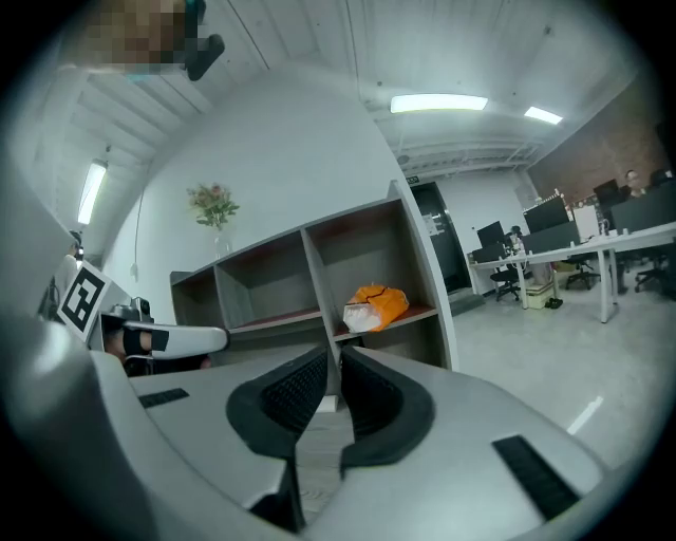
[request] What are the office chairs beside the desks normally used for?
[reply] Sitting at a desk
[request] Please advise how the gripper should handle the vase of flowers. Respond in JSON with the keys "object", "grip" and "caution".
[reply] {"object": "vase of flowers", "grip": "hold the vase gently around its body", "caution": "keep it upright and avoid crushing the blooms"}
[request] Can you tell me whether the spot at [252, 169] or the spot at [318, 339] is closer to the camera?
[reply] the spot at [318, 339]
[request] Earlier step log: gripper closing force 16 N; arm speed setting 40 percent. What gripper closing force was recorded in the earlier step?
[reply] 16 N
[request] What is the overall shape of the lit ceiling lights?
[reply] Long and rectangular
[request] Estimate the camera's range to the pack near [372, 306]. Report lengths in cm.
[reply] about 33.7 cm
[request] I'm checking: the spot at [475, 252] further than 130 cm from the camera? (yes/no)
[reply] yes
